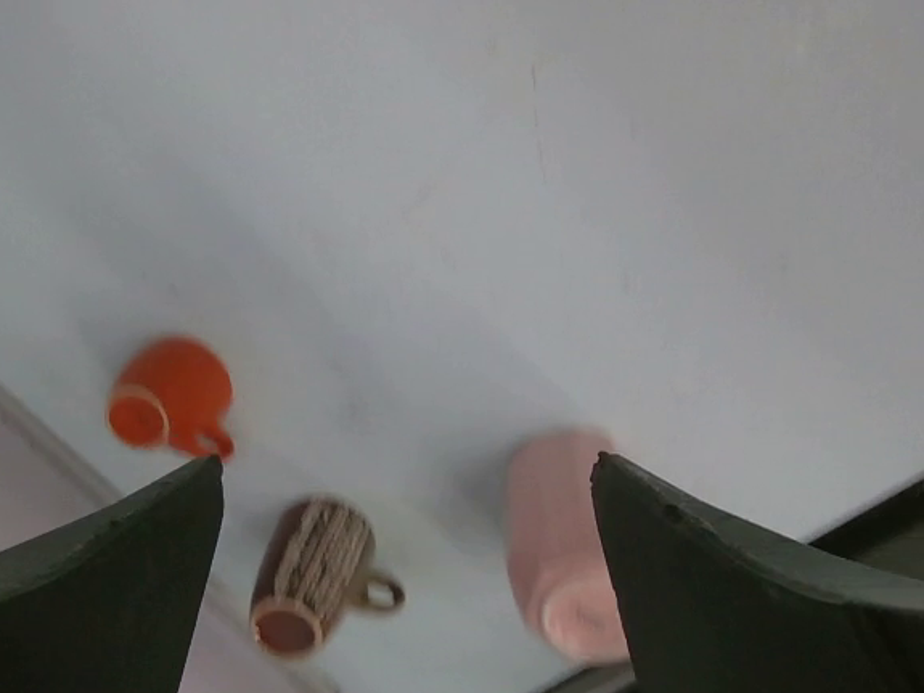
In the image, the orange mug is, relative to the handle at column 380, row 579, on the left.
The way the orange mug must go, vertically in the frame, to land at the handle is down.
